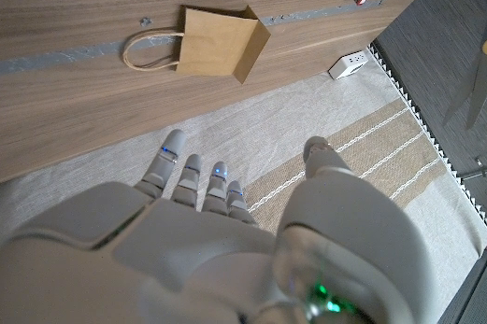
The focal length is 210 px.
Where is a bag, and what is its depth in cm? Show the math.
Position in the image: (225, 38)
Edges: (140, 31), (263, 47)
Size in the image = √((263 - 140)² + (47 - 31)²) = 124 px
Physical size ≈ 18.9 cm
Distance = focal length · physical size / size in the image = 210 · 18.9 / 124 = 32.0 cm
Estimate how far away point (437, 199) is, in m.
0.79
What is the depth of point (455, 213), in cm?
79.6
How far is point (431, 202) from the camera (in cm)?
77.4
